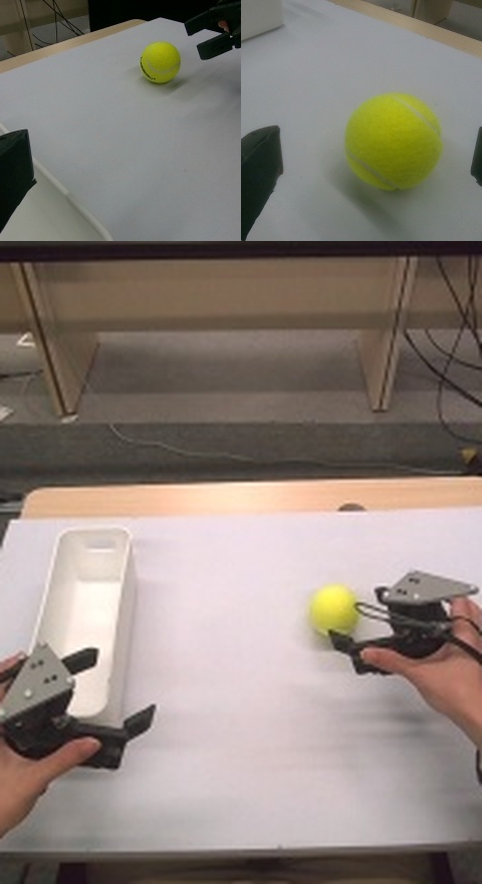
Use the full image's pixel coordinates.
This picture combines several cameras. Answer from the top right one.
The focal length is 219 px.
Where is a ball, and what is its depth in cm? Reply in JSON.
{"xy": [393, 140], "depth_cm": 12.6}
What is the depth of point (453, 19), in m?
2.004
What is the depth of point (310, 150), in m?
0.192
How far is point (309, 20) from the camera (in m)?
0.366
